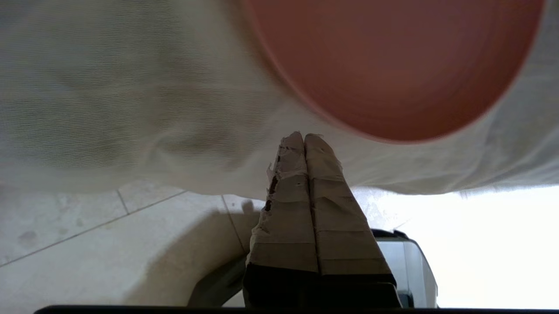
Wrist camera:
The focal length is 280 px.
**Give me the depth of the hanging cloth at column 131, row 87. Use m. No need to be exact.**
0.13m

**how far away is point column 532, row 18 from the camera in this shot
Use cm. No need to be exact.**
19cm

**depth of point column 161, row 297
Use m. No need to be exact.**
0.60m

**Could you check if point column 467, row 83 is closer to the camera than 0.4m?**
yes

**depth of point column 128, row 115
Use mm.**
136mm

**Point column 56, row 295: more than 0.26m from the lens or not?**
yes

